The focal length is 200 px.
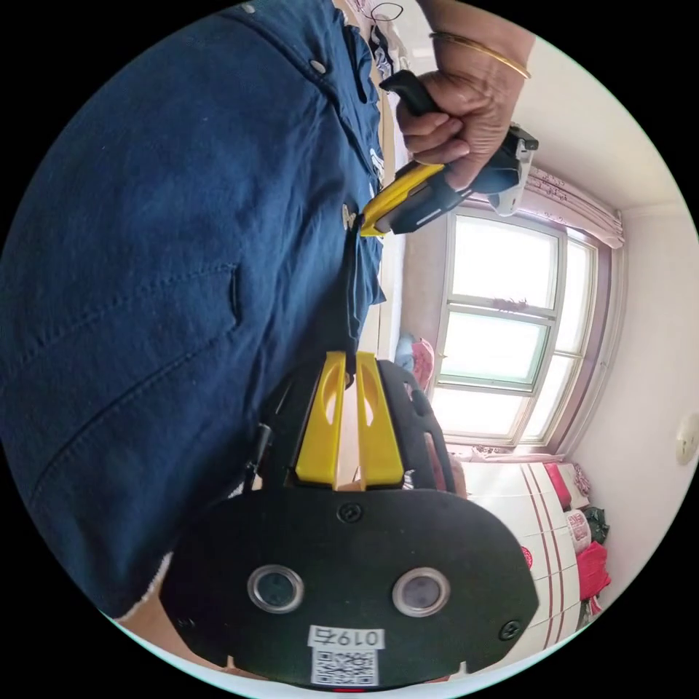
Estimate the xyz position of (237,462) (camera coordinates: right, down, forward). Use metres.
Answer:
(-0.106, 0.100, 0.153)

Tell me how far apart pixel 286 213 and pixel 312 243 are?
63 millimetres

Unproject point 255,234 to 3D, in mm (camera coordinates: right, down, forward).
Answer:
(-81, -100, 141)

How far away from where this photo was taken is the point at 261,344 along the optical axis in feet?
0.602

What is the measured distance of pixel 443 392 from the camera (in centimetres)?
378.7

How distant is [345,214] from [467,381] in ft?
13.304

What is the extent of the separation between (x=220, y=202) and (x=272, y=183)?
0.071 metres

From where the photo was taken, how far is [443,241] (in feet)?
9.092

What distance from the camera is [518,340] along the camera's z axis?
10.281ft

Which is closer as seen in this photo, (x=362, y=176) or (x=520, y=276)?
(x=362, y=176)

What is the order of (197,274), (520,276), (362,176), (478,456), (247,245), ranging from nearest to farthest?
(197,274) < (247,245) < (362,176) < (520,276) < (478,456)

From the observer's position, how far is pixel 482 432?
3875 millimetres

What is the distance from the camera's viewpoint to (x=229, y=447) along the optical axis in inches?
5.80

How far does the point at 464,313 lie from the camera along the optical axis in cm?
327.3

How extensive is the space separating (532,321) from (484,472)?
317.5 cm

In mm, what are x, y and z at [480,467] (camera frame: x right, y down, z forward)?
(2724, 2391, 3396)

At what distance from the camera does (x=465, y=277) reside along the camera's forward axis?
3054mm

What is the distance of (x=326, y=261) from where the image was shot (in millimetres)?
287

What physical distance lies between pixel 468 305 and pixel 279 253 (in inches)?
149.88

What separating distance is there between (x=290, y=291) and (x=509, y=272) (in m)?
4.039

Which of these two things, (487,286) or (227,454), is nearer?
(227,454)

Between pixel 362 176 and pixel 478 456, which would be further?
pixel 478 456

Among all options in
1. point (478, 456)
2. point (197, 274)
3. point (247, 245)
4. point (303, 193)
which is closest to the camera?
point (197, 274)
